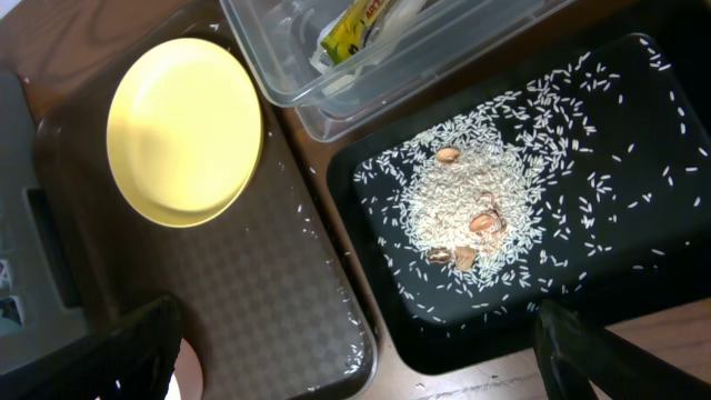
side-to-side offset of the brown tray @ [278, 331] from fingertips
Left by 72 millimetres.
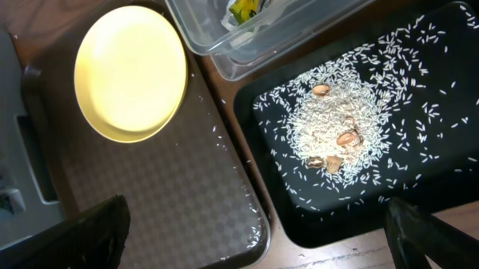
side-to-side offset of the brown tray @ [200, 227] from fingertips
Left by 72 millimetres.
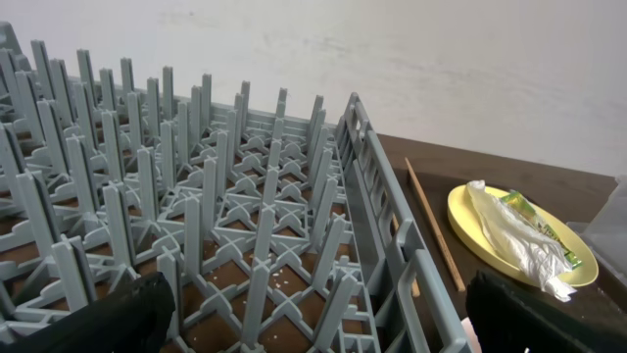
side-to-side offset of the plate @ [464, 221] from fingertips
Right by 201 millimetres.
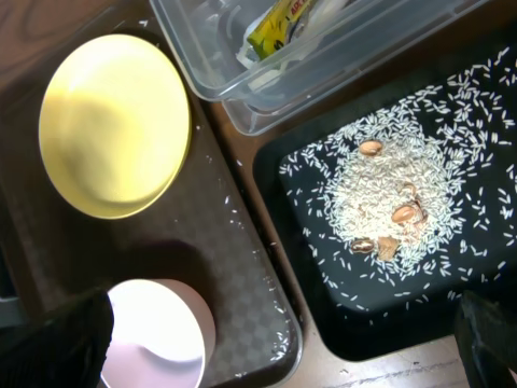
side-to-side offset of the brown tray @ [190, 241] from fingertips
Left by 90 millimetres.
